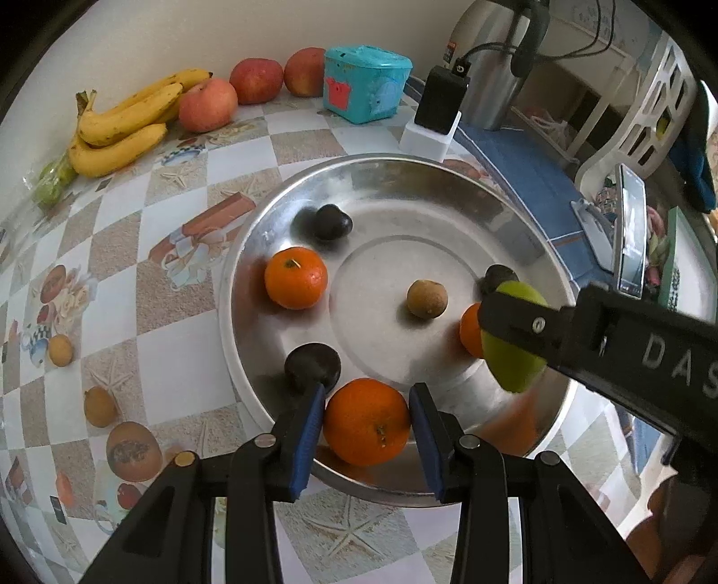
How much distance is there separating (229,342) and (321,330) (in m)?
0.058

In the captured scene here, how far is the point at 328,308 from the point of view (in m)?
0.171

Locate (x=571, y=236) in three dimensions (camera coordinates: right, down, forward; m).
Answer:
(0.246, -0.094, 0.249)

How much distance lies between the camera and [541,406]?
14.4cm

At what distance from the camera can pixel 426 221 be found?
0.689ft

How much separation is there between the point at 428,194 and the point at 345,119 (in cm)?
16.0

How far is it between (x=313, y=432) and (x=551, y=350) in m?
0.090

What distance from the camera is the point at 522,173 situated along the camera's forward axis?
11.05 inches

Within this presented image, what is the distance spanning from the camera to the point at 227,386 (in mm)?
143

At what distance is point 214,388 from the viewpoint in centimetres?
14.2

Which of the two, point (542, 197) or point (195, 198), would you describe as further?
point (542, 197)

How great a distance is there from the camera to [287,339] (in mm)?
157

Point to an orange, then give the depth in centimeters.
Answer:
[366, 420], 10.8 centimeters

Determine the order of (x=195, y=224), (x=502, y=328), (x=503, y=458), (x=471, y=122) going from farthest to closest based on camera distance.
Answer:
(x=471, y=122)
(x=195, y=224)
(x=502, y=328)
(x=503, y=458)

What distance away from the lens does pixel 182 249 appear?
0.170m

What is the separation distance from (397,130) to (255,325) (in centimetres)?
27.5

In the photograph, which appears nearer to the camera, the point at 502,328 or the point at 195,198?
the point at 502,328

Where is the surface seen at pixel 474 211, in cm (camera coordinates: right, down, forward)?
(9.3, -8.7, 20.7)
